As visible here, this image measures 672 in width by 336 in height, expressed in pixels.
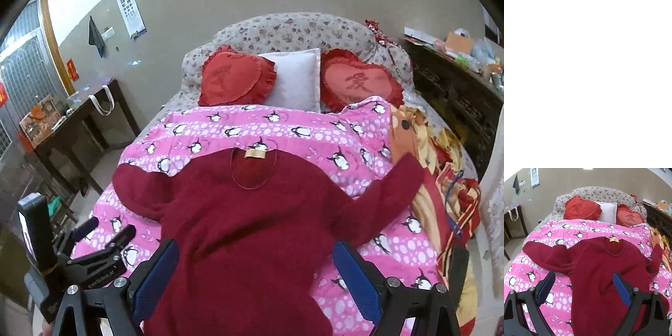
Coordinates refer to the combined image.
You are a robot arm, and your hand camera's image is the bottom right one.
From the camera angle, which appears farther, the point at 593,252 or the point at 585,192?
the point at 585,192

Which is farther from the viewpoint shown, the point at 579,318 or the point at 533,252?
the point at 533,252

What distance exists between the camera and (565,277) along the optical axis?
0.971 feet

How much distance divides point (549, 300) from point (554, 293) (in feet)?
0.110

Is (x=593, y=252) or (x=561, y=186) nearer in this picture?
(x=593, y=252)

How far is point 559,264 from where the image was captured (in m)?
0.307

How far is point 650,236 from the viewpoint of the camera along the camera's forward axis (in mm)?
475

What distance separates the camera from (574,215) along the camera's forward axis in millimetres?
751

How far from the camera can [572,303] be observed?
8.59 inches

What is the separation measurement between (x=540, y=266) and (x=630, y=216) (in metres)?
1.016

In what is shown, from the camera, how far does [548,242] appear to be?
406 millimetres

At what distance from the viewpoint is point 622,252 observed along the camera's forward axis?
0.357 m

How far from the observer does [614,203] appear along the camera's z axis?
2.663 feet

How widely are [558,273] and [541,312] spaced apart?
17.8cm

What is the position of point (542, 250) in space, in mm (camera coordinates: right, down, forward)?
(-233, -10, 359)

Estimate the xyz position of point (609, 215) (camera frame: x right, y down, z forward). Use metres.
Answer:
(0.239, -0.409, 0.795)

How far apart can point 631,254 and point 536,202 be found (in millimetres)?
1630
